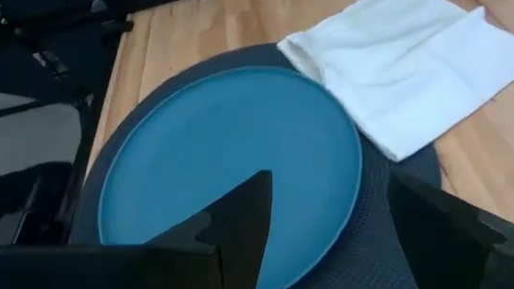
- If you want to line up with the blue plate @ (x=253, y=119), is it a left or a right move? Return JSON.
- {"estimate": "left"}
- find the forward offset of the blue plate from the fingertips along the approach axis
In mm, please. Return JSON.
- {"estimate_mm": 241}
